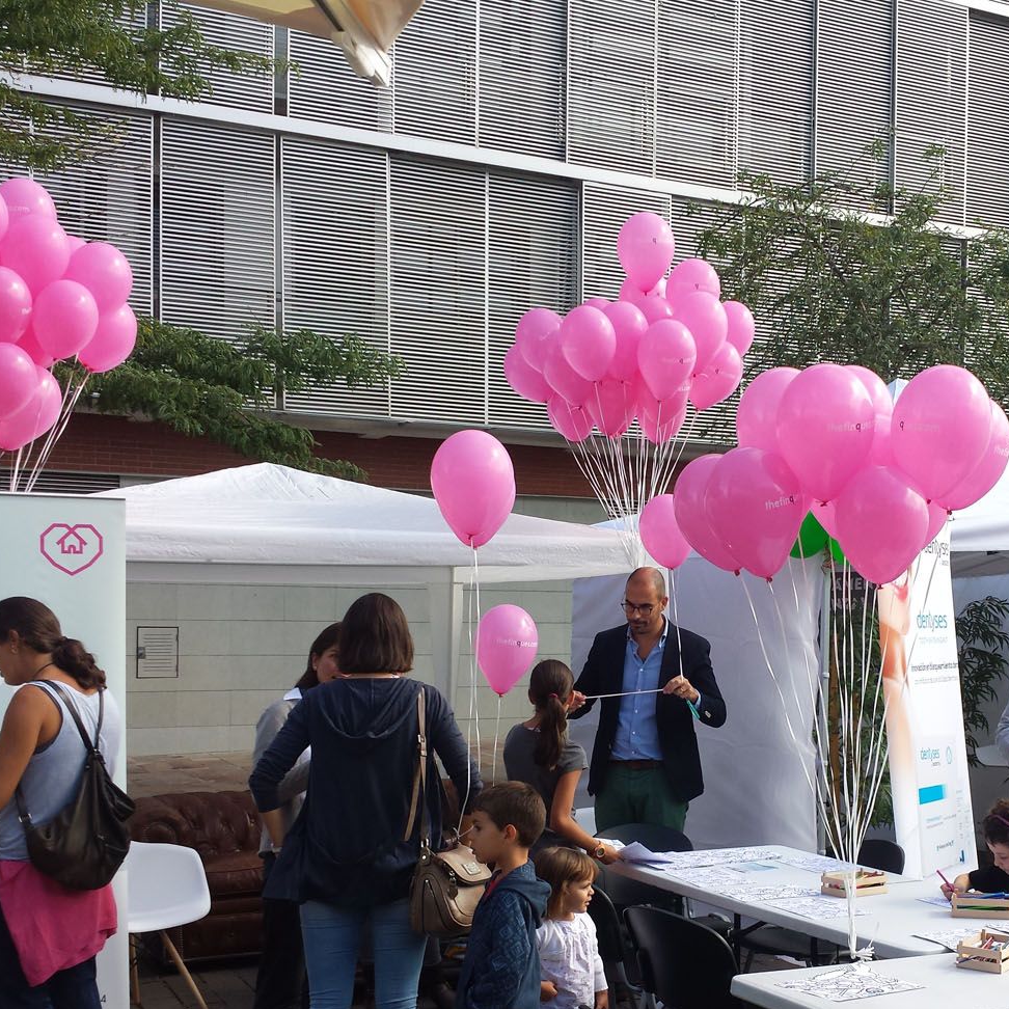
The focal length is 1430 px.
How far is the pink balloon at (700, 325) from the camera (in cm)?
713.5
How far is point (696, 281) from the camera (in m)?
7.551
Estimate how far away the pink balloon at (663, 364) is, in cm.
686.3
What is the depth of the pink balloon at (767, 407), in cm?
487.1
